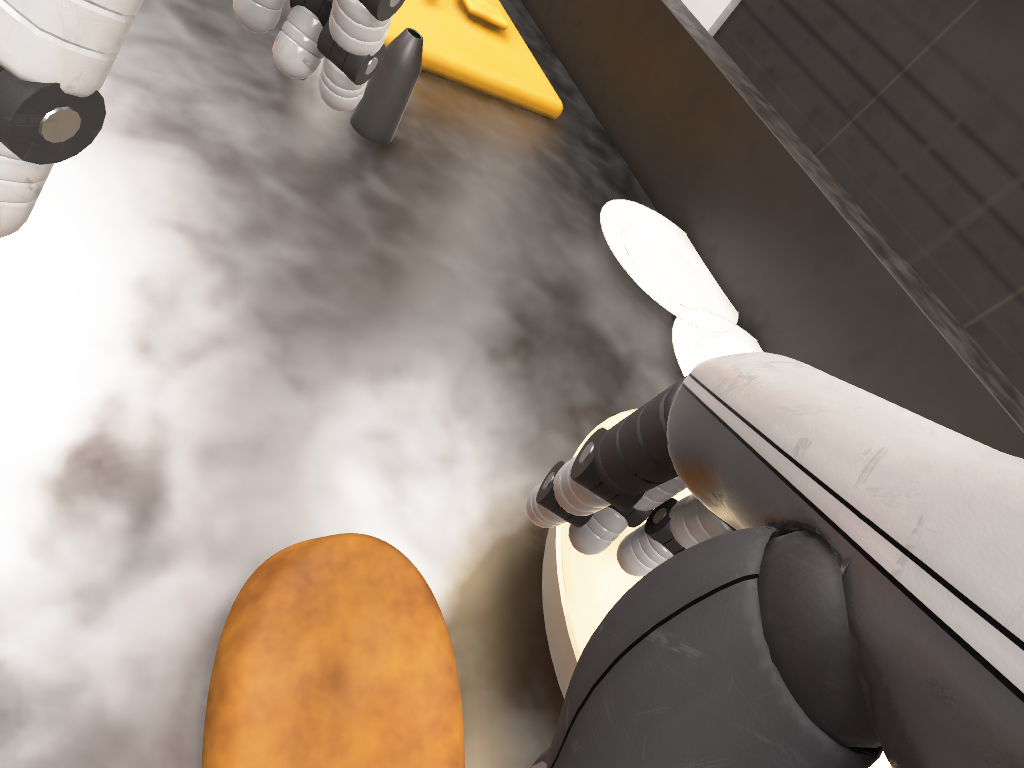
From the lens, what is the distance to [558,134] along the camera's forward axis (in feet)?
3.372

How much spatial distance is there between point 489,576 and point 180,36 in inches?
24.34

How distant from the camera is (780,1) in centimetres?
197.1

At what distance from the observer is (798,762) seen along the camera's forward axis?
8.9cm

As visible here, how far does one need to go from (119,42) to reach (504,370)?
18.57 inches

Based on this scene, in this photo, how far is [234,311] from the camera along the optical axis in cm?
47.3

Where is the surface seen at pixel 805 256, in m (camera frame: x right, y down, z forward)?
(0.405, -0.176, 0.861)

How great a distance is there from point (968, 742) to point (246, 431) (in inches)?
16.56

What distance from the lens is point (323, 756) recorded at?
286 mm

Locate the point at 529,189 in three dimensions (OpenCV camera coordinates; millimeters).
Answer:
(24, -267, 855)

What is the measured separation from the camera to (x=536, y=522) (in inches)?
10.79

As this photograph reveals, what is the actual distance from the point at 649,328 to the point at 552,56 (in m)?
0.744

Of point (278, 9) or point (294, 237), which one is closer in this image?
point (278, 9)

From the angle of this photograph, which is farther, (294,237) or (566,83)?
(566,83)

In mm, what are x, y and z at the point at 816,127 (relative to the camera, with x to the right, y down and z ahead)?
(915, -771, 1875)

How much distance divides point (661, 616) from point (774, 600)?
0.018 m

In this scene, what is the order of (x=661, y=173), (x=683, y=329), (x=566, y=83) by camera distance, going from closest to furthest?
(x=683, y=329) → (x=661, y=173) → (x=566, y=83)

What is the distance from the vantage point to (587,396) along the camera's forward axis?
0.648 m

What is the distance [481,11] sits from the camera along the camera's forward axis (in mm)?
1013

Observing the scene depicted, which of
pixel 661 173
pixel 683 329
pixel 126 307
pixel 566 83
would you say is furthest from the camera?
pixel 566 83

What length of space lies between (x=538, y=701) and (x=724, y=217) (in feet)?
2.562

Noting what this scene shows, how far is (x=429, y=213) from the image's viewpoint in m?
0.690
